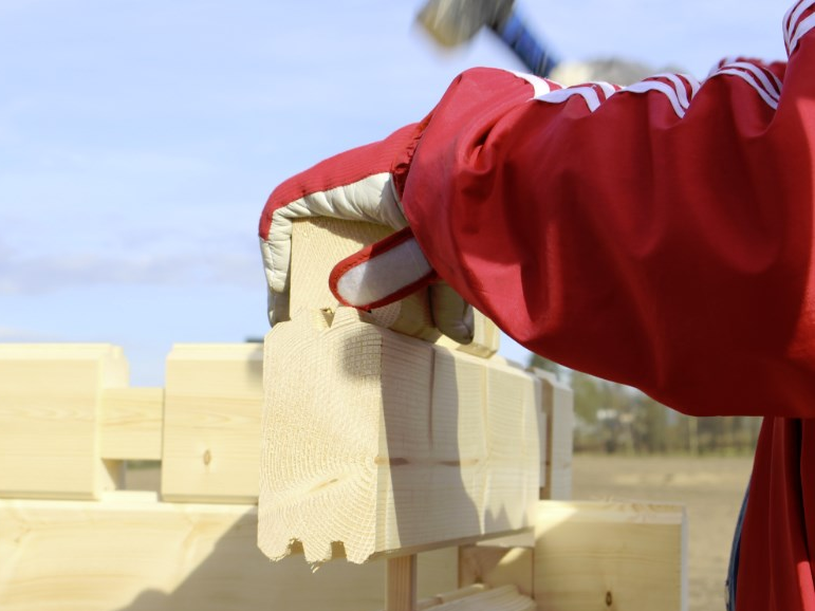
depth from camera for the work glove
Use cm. Somewhere near 121.1cm.
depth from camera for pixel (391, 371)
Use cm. Somewhere near 124.0cm.
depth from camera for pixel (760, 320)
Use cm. Somewhere near 100.4cm.
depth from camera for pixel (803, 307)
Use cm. Somewhere near 99.0cm.
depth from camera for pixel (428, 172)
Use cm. Somewhere near 111.2cm.
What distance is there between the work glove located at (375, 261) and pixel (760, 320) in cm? My estimate is 31.5cm.
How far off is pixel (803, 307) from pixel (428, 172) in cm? Roughly 26.9cm in a straight line.
